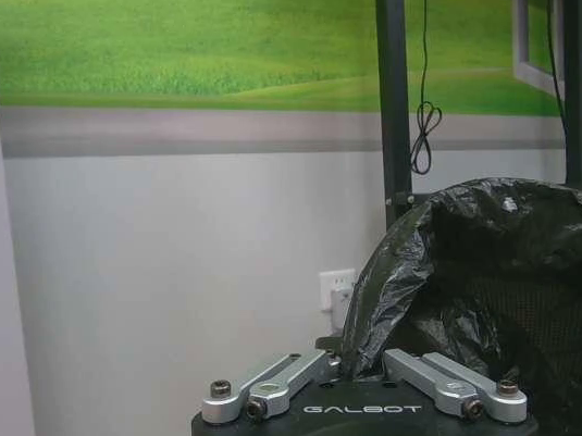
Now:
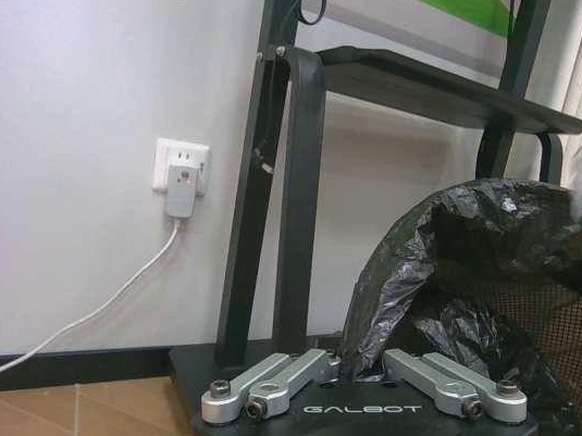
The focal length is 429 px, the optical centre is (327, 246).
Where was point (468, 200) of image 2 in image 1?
moved
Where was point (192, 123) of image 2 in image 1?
[340, 255]
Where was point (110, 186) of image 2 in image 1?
[293, 316]
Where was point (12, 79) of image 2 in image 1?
[226, 260]
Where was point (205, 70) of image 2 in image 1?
[342, 215]
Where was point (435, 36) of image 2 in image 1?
[501, 135]
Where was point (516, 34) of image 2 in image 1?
[569, 117]
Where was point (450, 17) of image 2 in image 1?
[509, 118]
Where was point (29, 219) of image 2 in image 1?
[246, 353]
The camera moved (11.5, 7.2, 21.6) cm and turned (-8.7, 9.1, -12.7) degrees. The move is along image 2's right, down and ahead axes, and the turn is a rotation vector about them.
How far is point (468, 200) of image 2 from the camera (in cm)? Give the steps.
Same point in image 1: it moved, so can't triangulate
Depth: about 21.7 cm
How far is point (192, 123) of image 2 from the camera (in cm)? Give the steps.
Same point in image 1: (340, 255)
Lens distortion: small
With the camera's turn undone = (340, 255) rotated by (8.7, -9.1, 12.7) degrees = (277, 185)
Shift in x = 277 - 192 = 85 px
Pixels from centre = 277 - 327 = -50 px
Depth = (focal length * move right - pixels from centre * move ahead) / shift = (429 * 11.5 - (-50) * 21.6) / 85 = (4933.5 - (-1080)) / 85 = 6013.5 / 85 = 70.7 cm
